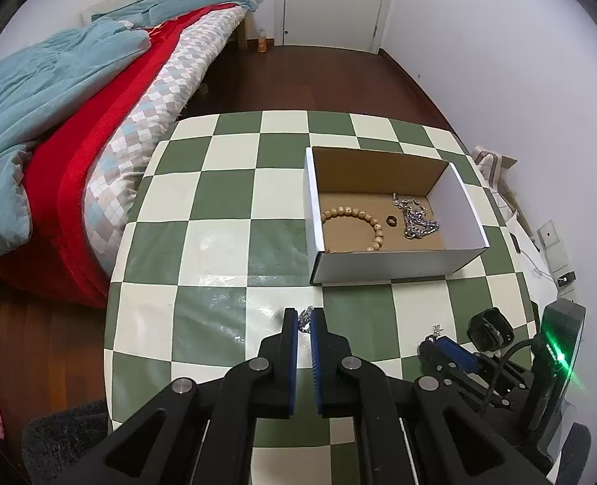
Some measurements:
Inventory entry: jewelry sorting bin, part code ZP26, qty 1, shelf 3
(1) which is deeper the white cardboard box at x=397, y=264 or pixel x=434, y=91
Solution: pixel x=434, y=91
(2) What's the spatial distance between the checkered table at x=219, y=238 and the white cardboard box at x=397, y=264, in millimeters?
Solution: approximately 187 millimetres
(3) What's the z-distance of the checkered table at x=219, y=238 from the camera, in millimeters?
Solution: approximately 265 millimetres
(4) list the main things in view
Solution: box, beaded bracelet, small ring, silver chains, checkered tablecloth, bed, door, robot grippers
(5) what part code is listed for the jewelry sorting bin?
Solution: The part code listed for the jewelry sorting bin is ZP26.
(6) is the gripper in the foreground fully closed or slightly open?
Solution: The foreground gripper is slightly open, with a narrow gap between its jaws.
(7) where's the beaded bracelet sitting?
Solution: inside the open box
